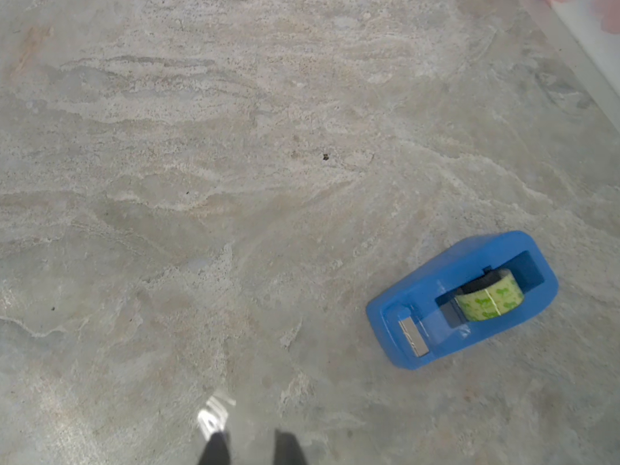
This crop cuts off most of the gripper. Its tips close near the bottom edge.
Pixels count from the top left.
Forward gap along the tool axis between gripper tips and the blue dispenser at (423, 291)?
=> 16.7 centimeters
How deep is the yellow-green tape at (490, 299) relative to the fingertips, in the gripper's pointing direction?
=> 14.6 centimeters
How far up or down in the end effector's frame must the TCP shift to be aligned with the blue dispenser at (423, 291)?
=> Down by 7.0 centimeters
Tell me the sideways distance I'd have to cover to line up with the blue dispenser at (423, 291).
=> Right by 11.6 centimeters
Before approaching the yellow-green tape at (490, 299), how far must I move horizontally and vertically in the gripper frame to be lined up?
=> Right by 14.9 centimeters, down by 6.1 centimeters
